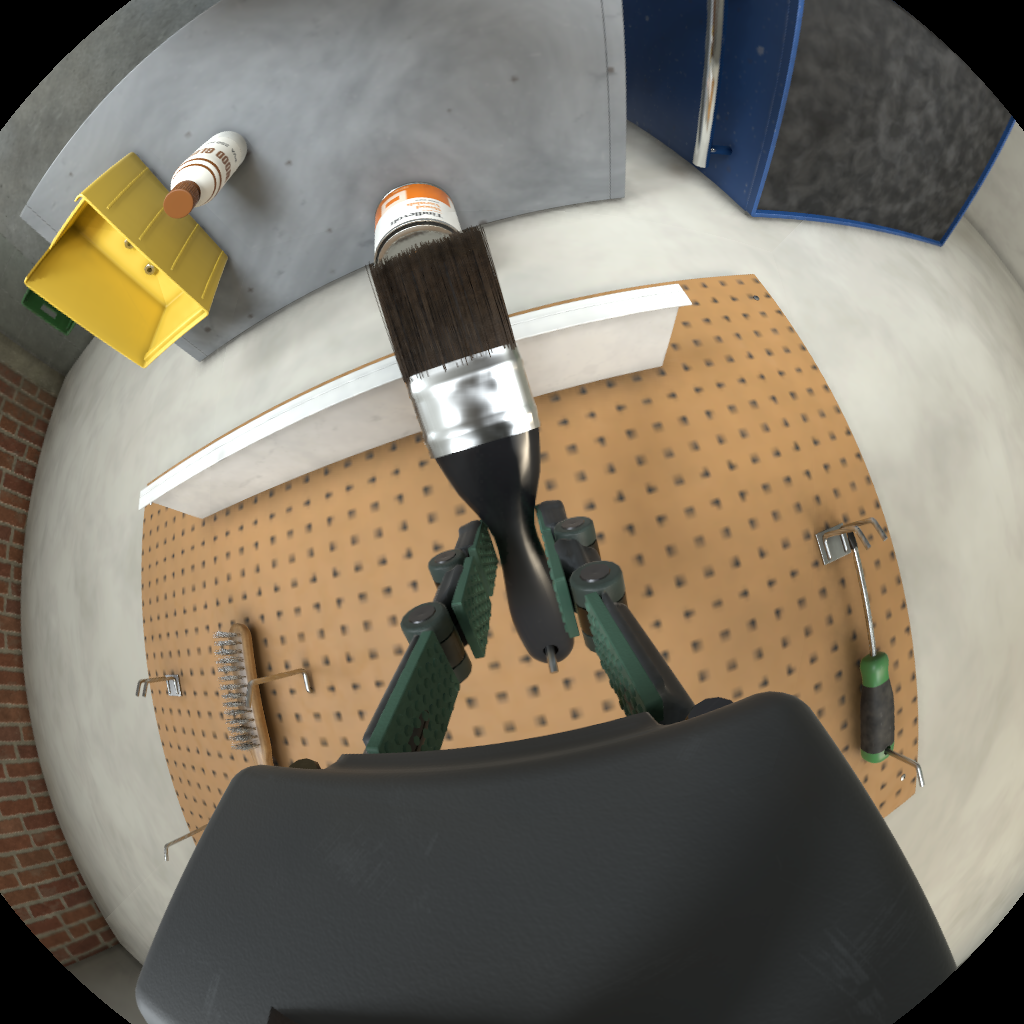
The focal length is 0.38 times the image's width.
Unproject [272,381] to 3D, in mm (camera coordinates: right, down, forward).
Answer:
(-324, -176, 430)

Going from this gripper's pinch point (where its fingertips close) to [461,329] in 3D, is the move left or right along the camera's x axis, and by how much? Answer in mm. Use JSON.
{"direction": "left", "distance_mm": 23}

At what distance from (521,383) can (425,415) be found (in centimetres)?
4.3

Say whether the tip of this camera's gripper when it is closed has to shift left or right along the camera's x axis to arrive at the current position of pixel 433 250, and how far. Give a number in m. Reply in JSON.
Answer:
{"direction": "left", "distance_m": 0.035}

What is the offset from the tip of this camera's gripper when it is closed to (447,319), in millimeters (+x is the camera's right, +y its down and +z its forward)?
(-29, -98, -25)

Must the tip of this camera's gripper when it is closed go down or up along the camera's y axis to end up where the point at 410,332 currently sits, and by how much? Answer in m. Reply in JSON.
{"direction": "up", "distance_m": 0.093}

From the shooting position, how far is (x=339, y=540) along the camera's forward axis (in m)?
0.324

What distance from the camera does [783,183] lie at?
12.36 inches

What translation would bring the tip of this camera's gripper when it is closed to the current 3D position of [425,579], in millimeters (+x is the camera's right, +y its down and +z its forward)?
(-72, 37, 133)

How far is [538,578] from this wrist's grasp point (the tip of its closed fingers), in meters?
0.023

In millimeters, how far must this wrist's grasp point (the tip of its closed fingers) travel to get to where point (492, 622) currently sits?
135

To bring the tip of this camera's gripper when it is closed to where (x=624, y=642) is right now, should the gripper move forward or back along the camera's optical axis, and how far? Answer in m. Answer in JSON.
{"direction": "back", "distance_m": 0.090}

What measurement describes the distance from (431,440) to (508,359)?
4.7cm

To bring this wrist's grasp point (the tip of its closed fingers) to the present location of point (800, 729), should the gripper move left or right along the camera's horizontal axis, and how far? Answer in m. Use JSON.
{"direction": "right", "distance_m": 0.031}

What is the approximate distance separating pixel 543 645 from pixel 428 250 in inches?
7.86

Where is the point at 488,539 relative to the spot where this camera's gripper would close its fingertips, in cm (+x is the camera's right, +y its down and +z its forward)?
(-1.3, -0.4, 1.5)

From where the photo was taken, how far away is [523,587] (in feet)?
0.610

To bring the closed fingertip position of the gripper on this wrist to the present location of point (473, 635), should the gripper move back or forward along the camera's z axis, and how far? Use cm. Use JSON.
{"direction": "back", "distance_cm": 4.8}

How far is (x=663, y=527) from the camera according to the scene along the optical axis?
0.925 ft

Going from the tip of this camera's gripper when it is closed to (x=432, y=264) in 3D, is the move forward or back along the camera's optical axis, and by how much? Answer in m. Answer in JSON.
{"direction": "back", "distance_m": 0.031}
